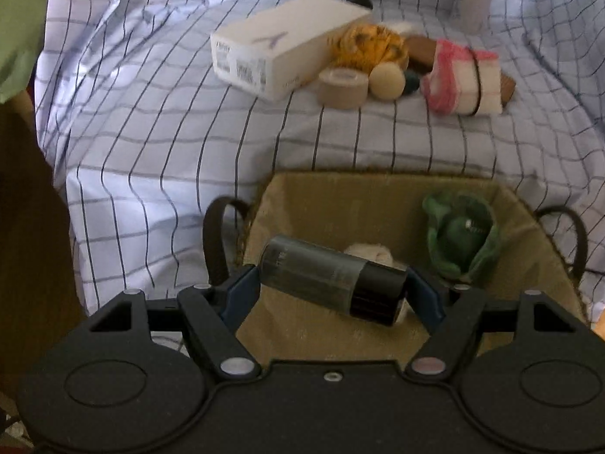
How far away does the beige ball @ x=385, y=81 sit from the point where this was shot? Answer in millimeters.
295
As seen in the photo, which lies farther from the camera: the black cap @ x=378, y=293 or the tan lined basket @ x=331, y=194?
tan lined basket
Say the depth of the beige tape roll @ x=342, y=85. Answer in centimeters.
27.7
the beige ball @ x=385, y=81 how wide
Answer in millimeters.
36
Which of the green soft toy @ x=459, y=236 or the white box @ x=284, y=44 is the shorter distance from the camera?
green soft toy
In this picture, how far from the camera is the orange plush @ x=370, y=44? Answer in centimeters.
31.0
